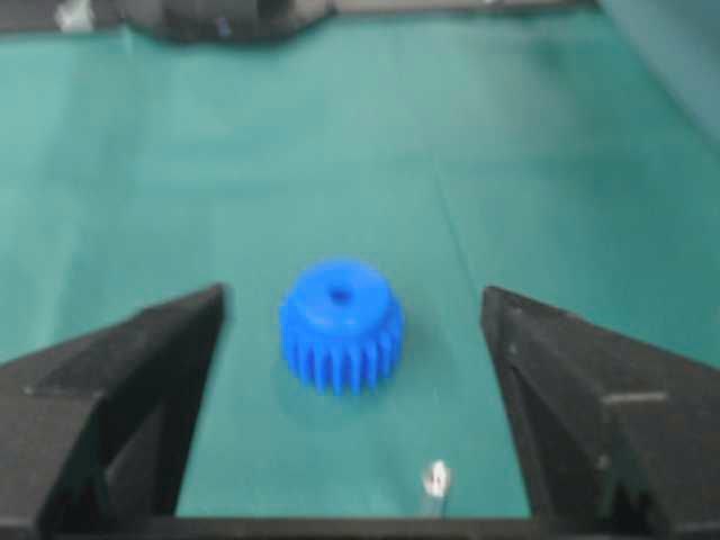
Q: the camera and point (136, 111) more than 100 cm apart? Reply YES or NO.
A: NO
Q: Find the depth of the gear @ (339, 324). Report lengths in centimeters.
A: 35.6
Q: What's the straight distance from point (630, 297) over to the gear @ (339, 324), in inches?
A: 7.3
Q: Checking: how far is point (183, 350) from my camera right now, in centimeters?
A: 12.6
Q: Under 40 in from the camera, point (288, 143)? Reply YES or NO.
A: YES
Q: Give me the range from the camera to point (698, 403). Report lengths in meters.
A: 0.095
